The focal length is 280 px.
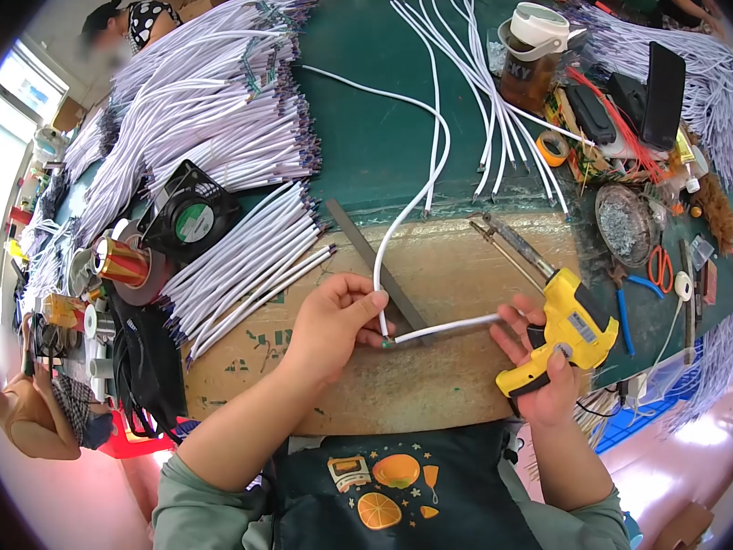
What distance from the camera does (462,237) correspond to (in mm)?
340

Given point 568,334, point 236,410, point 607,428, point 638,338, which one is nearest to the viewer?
point 568,334

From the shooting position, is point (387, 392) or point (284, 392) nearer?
point (284, 392)

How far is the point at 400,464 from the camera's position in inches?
9.87

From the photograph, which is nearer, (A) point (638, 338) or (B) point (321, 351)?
(B) point (321, 351)

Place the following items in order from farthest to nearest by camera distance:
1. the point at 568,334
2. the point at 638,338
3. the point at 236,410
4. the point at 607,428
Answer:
the point at 607,428, the point at 638,338, the point at 236,410, the point at 568,334

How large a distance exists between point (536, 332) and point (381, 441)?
0.688 feet

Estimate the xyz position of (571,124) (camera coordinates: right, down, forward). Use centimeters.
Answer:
(30.1, -22.5, 29.1)

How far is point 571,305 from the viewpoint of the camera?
185 mm

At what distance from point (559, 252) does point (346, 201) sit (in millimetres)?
300

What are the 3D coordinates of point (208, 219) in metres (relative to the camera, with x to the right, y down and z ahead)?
(-0.222, -0.077, 0.345)

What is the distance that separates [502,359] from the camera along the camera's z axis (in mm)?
304

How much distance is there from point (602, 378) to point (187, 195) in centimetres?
64.3

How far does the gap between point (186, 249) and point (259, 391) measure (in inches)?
9.54

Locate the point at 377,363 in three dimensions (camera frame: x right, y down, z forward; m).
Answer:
(0.012, 0.106, 0.325)

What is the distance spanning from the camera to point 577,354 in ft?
0.620

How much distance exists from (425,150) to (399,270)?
0.180m

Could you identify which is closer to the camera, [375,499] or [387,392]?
[375,499]

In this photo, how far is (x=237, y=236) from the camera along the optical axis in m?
0.363

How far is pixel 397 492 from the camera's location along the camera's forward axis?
216 mm

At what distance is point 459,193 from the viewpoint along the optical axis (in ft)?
1.158

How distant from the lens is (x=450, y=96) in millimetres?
384

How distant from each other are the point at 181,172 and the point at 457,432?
48.7cm
